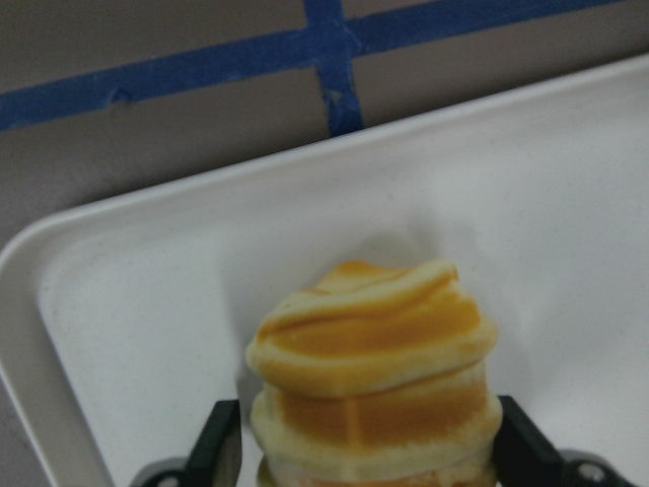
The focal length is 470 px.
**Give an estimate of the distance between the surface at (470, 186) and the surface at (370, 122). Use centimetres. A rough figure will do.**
3 cm

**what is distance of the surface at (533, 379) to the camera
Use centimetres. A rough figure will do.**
15 cm

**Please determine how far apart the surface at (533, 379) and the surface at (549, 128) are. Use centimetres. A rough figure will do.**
8 cm

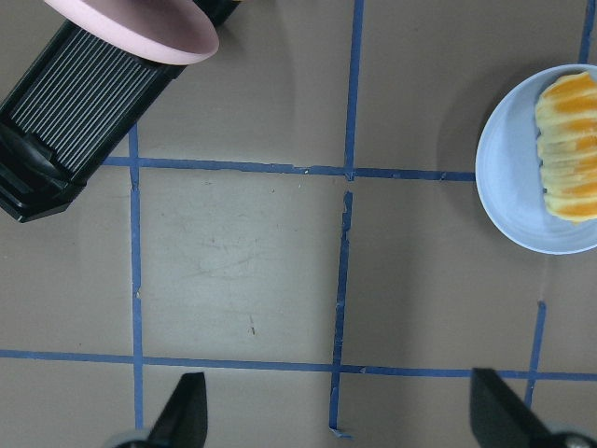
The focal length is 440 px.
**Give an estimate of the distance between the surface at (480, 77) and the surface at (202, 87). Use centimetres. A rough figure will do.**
30 cm

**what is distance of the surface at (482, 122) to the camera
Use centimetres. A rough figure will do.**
48 cm

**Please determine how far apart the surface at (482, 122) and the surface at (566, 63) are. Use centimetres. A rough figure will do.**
10 cm

